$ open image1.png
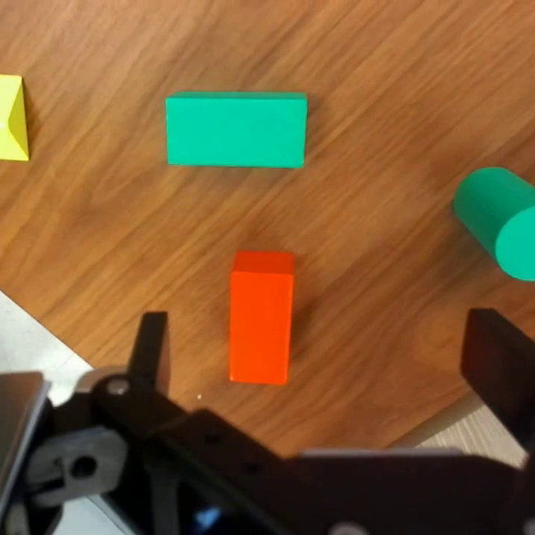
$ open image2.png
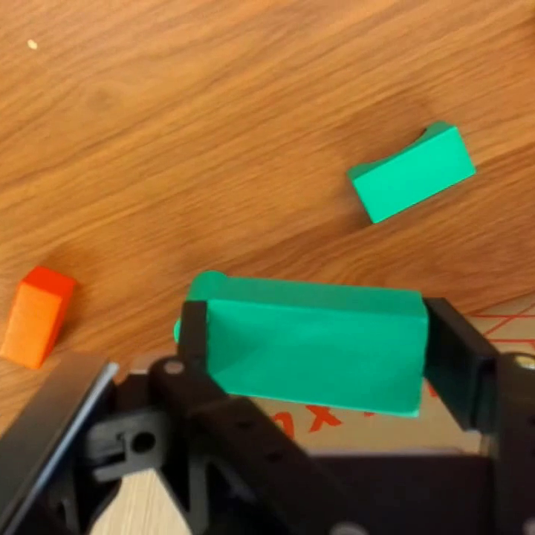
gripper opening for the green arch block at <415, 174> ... 3.3 cm
